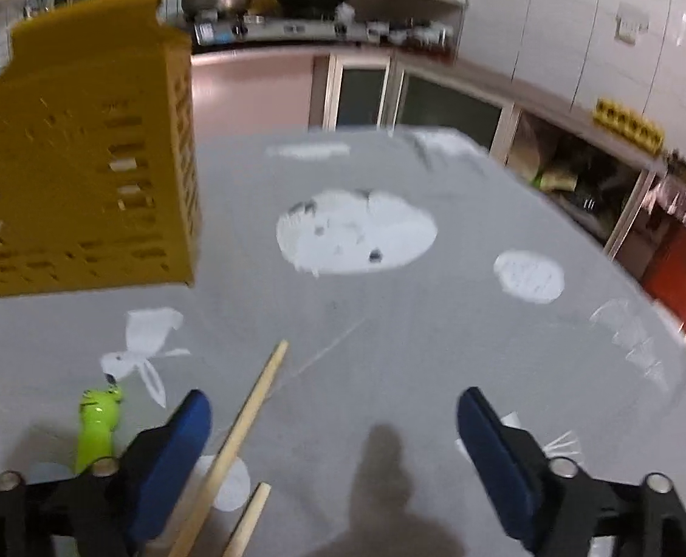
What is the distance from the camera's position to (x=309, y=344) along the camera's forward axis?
0.580 ft

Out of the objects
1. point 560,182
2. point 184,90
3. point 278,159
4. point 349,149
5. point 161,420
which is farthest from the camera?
point 560,182

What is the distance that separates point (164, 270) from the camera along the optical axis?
0.628ft

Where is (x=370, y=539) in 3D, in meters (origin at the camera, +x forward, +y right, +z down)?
(0.111, 0.011, 0.094)

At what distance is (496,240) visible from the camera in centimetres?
26.9

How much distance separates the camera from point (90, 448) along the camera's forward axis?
110 mm

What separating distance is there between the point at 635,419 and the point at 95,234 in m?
0.31

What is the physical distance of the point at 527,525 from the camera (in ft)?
0.20

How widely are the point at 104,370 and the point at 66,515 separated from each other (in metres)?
0.11

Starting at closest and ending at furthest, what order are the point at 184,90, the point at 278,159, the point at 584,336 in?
1. the point at 184,90
2. the point at 584,336
3. the point at 278,159

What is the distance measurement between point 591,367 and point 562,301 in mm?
56

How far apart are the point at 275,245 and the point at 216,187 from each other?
8.9 cm

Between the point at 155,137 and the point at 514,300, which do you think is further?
the point at 514,300

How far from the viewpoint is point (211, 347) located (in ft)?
0.55

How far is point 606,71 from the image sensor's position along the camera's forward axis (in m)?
1.12

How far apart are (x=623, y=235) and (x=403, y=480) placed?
1174 millimetres

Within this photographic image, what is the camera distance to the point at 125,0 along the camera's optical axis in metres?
0.14

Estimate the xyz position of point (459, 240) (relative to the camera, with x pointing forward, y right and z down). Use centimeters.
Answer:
(26.1, 8.4, -2.8)

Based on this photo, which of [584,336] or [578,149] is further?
[578,149]

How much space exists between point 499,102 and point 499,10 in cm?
77.6

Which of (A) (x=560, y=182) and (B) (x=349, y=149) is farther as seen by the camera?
(A) (x=560, y=182)

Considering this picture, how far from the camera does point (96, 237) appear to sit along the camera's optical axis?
0.544ft

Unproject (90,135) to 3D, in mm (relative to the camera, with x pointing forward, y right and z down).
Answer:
(132, -113, -66)
